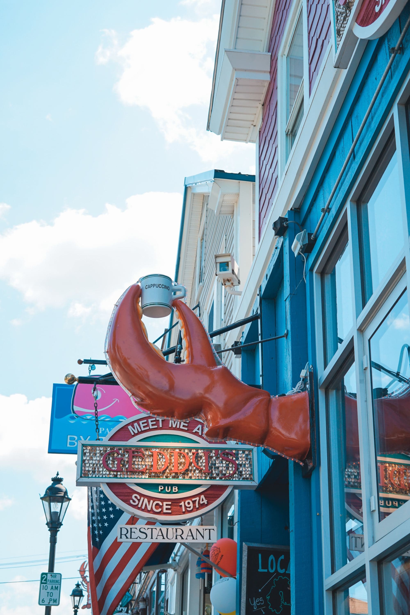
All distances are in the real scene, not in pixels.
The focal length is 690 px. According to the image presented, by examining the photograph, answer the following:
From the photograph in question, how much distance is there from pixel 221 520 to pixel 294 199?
6.04m

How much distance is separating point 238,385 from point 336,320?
814 mm

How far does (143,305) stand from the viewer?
467cm

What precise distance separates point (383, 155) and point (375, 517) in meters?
1.94

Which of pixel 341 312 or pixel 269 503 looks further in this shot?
pixel 269 503

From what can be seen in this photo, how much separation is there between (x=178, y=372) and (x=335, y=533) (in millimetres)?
1367

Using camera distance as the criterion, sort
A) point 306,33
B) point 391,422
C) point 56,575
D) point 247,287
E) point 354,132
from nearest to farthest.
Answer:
point 391,422 < point 354,132 < point 306,33 < point 247,287 < point 56,575

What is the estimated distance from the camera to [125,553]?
766cm

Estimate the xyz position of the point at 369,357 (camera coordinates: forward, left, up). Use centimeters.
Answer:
(378, -90, -27)

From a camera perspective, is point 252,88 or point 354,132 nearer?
point 354,132

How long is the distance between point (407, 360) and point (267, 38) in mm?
6627

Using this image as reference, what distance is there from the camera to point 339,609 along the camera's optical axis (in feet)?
13.1

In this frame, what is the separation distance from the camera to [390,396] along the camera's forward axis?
3410 millimetres

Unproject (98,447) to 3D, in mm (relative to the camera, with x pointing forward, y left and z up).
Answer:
(6195, 950, -1254)

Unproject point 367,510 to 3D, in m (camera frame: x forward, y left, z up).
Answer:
(3.51, -0.82, -1.03)

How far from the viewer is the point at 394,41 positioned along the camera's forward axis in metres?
3.64

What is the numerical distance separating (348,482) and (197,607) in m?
8.98

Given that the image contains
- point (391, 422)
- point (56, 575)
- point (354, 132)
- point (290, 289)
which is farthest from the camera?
point (56, 575)

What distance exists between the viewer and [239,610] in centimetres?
606

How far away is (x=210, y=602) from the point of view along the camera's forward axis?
11.7 metres

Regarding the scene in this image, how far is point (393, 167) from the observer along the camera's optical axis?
3721 millimetres

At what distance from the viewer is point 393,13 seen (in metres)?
3.14

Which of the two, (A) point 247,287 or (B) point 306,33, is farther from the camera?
(A) point 247,287
